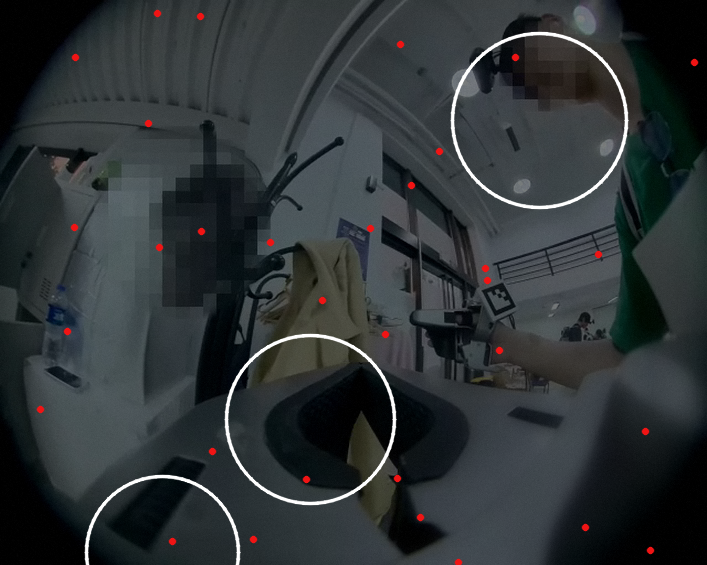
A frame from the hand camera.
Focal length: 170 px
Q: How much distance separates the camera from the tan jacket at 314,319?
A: 1.0 feet
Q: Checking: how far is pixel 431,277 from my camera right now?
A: 8.0 feet
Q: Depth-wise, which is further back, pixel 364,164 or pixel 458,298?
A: pixel 458,298
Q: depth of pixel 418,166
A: 9.3 feet
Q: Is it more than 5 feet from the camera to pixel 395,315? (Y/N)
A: N
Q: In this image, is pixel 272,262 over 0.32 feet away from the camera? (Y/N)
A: Y
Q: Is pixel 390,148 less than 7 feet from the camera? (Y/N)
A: N
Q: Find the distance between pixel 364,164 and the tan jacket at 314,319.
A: 6.5 feet
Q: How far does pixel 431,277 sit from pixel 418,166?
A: 7.5 feet
